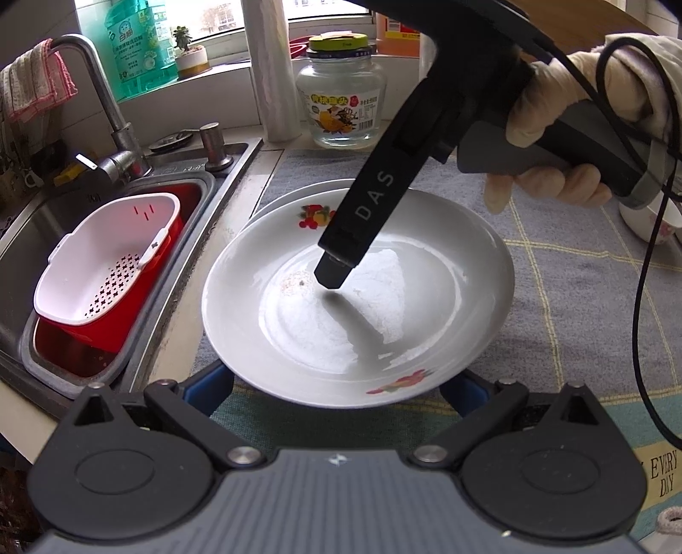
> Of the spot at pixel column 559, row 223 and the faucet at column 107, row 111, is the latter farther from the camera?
Yep
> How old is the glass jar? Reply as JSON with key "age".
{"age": "can't tell from the photo"}
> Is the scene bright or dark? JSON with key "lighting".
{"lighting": "bright"}
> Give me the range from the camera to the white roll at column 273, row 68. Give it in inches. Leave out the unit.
13.5
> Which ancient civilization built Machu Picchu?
Machu Picchu was built by the Inca in the 15th century.
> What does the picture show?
A gripper with two dark jaws is at a white plate with red floral decorations on a cloth-covered counter, beside a sink holding a red and white basket, while a gloved hand holds a black and grey device above the plate.
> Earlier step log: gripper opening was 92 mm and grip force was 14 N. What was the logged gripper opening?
The logged gripper opening was 92 mm.
